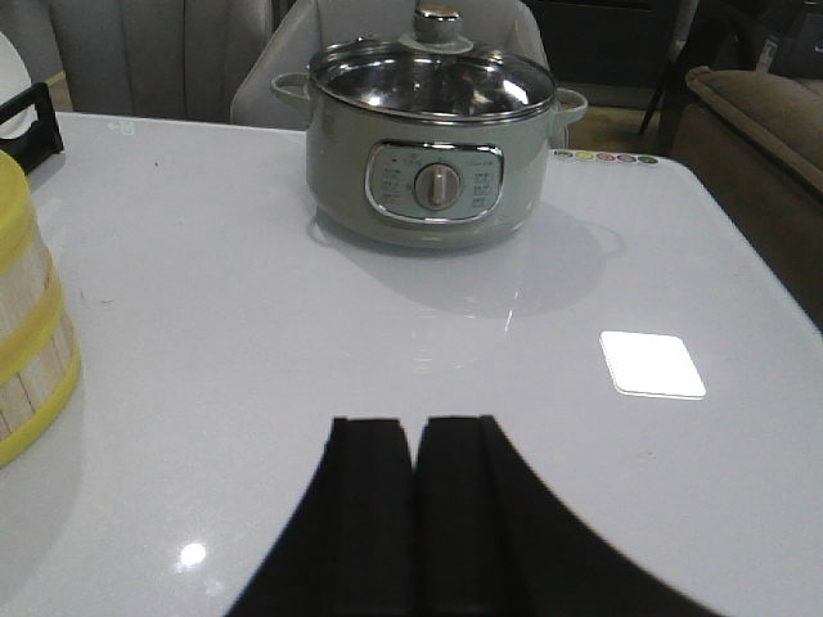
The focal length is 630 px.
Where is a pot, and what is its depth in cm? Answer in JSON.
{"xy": [432, 122], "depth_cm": 52.0}
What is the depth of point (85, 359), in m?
0.462
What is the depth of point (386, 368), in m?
0.472
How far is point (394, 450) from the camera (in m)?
0.107
